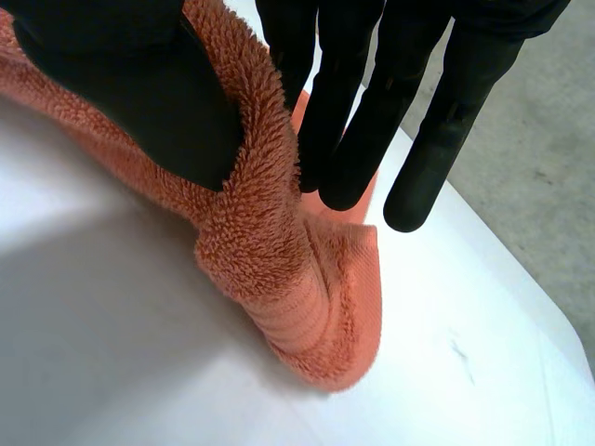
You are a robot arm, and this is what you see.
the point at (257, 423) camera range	14.6 centimeters
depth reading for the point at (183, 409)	13.2 centimeters
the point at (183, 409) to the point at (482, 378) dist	24.7 centimeters
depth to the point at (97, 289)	13.5 centimeters
